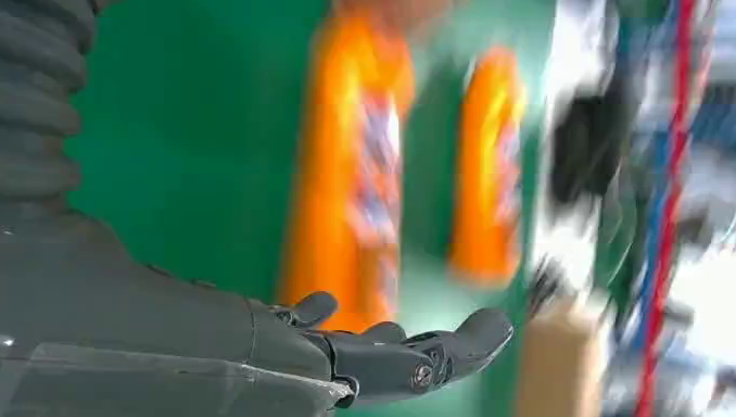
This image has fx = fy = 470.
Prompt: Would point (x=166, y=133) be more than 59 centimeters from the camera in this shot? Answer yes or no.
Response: no

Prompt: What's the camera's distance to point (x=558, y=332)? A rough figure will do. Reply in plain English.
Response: It's 80 centimeters away.

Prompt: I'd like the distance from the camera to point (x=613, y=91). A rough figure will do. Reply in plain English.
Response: Roughly 94 centimeters from the viewpoint.

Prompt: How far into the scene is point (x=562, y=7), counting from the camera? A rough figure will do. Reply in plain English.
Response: 89 centimeters, roughly.

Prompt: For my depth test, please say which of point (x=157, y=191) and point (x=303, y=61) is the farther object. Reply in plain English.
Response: Point (x=303, y=61), by depth.

